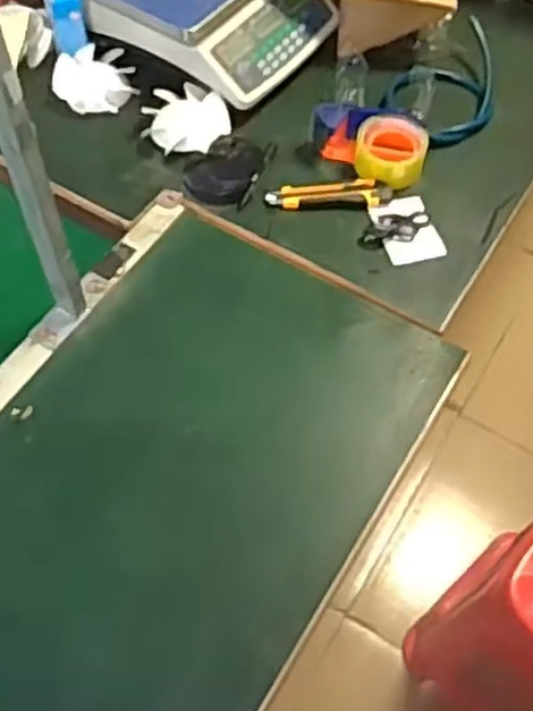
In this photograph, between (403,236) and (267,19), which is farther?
(267,19)

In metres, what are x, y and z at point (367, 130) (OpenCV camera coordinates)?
(0.129, -0.284, 0.998)

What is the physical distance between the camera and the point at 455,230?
96.8cm

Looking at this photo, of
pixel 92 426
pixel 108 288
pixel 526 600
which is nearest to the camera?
pixel 92 426

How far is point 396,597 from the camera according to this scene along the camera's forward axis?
1414 millimetres

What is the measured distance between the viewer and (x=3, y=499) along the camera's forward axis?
2.634 ft

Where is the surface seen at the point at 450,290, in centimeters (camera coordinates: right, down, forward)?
(21.9, -7.6, 93.2)

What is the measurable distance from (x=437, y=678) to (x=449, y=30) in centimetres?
103.2

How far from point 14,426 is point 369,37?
0.742 meters

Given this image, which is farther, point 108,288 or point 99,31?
point 99,31

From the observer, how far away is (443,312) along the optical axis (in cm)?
91.6

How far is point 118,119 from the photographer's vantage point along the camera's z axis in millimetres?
1072

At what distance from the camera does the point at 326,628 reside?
1.388 m

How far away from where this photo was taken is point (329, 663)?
136.3 cm

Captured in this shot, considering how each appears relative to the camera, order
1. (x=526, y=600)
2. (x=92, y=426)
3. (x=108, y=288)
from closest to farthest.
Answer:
(x=92, y=426)
(x=108, y=288)
(x=526, y=600)

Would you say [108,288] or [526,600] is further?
[526,600]

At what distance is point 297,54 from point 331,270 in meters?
0.335

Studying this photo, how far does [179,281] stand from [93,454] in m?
0.207

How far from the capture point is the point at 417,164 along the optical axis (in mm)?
998

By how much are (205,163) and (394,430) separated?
1.443 feet

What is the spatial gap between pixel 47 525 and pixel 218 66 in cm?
61.3

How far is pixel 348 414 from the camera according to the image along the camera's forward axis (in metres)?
0.833

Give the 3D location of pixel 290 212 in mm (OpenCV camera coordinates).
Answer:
(31, -177, 979)
